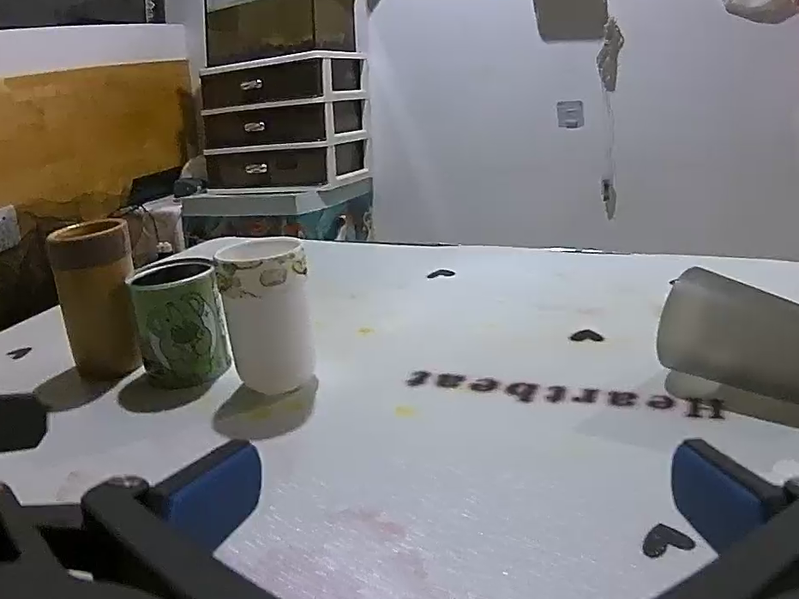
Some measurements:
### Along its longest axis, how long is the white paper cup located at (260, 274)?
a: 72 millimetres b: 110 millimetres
b

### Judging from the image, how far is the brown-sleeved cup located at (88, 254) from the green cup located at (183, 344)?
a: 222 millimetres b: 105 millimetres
b

